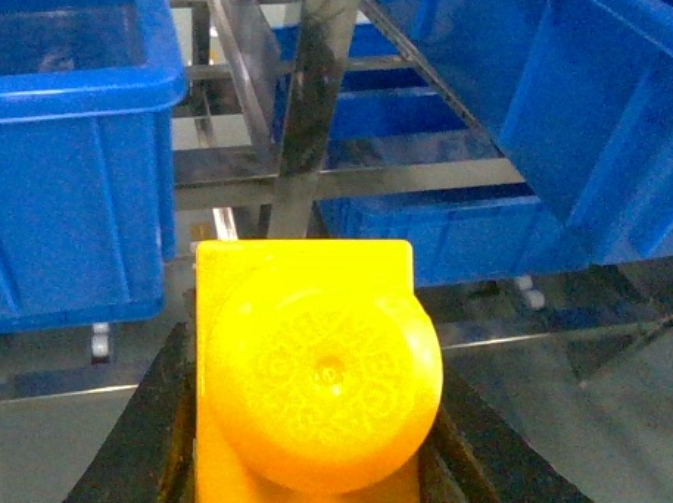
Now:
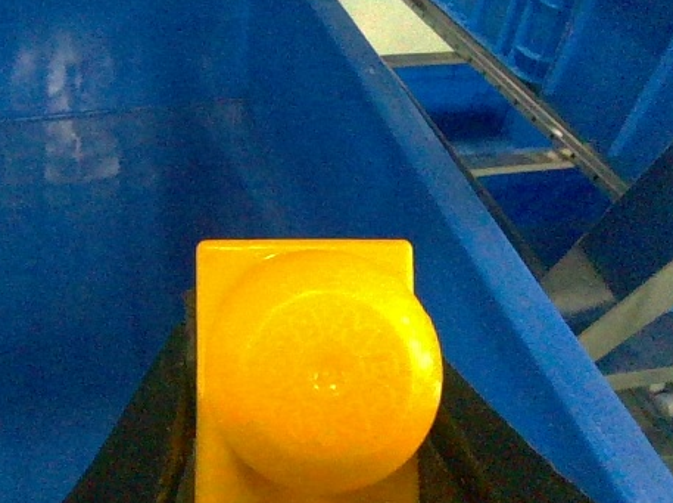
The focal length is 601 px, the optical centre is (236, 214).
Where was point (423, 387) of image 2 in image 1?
on the gripper
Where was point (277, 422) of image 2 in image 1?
moved
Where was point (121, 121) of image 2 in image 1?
[22, 18]
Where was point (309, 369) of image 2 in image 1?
moved
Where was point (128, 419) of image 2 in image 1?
on the gripper
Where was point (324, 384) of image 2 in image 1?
moved
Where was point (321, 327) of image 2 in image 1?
moved
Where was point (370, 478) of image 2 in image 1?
on the gripper
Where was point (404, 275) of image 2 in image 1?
on the gripper
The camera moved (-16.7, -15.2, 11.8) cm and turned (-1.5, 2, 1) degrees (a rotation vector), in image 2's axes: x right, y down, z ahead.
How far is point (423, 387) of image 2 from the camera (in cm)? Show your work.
In image 1: it moves with the camera, so can't triangulate
Depth ≈ 6.5 cm
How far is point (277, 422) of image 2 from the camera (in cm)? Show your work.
In image 1: it moved, so can't triangulate
Depth ≈ 6.3 cm
